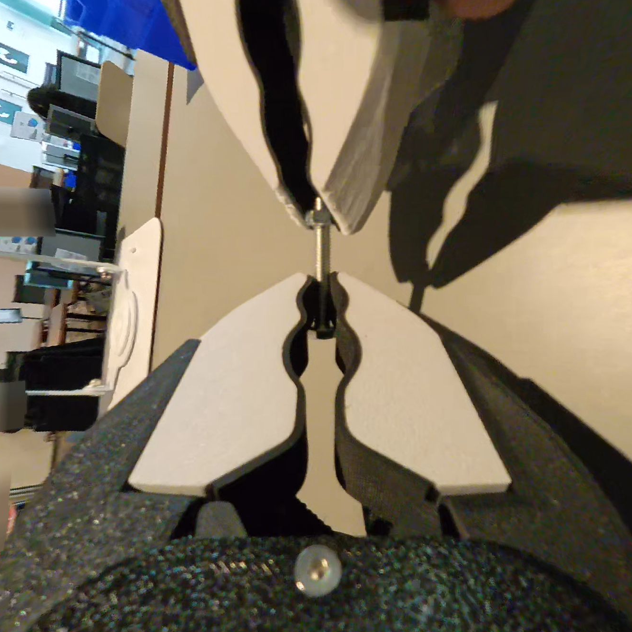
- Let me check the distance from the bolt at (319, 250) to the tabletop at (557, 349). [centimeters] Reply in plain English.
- Best guess: 7.5 centimeters.
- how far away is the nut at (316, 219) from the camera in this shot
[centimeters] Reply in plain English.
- The depth is 11.7 centimeters.
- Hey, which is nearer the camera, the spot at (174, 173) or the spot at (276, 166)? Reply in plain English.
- The spot at (276, 166) is in front.
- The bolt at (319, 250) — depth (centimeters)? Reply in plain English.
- I'd estimate 11.9 centimeters.
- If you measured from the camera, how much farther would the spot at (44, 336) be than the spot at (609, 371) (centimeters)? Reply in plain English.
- About 489.9 centimeters.
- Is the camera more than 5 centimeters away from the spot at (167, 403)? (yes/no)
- yes
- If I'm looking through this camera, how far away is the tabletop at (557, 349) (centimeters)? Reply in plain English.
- The tabletop at (557, 349) sits about 10.9 centimeters away.
